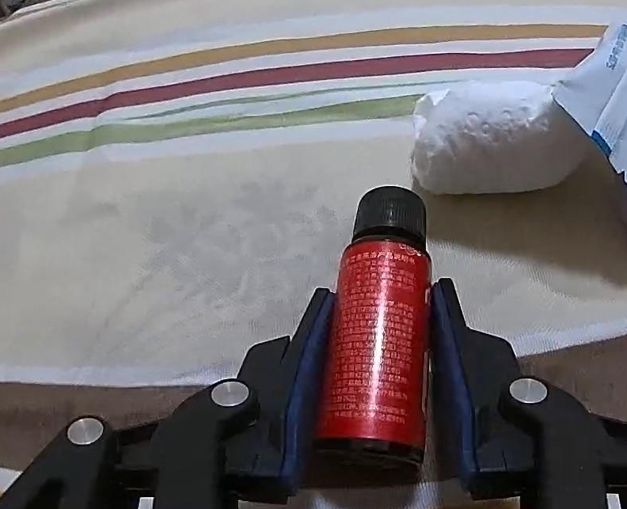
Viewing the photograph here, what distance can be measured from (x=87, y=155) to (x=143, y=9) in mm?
106

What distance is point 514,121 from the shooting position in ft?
0.367

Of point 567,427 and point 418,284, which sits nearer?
point 567,427

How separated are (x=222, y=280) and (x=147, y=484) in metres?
0.075

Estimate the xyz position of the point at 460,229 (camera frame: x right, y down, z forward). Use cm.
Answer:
(4.3, -0.7, 13.9)

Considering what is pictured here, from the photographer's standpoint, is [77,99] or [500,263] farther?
[77,99]

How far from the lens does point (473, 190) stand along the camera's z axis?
0.434 feet

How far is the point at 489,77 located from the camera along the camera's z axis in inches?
6.71

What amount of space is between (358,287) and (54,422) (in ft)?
0.326

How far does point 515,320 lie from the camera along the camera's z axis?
0.122 metres

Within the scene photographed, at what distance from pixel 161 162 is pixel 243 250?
0.171ft

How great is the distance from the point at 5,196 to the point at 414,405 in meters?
0.176

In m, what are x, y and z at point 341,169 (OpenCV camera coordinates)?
(0.009, -0.027, 0.157)

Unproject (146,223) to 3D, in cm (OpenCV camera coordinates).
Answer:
(-5.6, -0.9, 15.6)

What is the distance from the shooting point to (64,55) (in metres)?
0.220

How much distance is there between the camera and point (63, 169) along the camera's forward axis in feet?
0.576

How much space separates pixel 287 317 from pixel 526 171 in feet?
0.248

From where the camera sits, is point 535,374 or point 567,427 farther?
point 535,374

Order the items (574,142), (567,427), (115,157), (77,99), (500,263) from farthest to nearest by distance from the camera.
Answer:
(77,99), (115,157), (500,263), (574,142), (567,427)

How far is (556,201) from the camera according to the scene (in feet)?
0.453

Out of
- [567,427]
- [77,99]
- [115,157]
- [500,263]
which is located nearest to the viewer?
[567,427]

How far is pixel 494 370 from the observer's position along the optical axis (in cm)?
8.6

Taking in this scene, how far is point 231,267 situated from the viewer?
0.472ft
